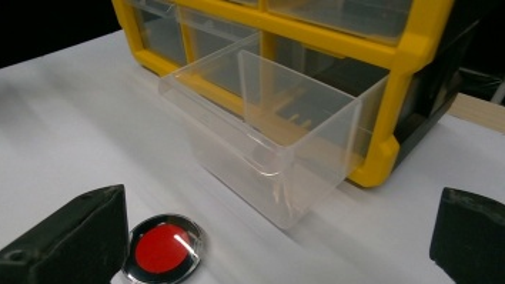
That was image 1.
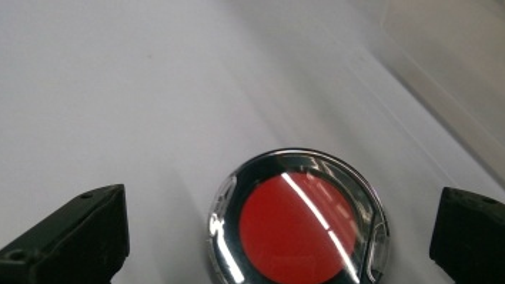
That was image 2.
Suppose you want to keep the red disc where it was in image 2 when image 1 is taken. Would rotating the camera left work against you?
no
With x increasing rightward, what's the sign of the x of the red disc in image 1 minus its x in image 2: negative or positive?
negative
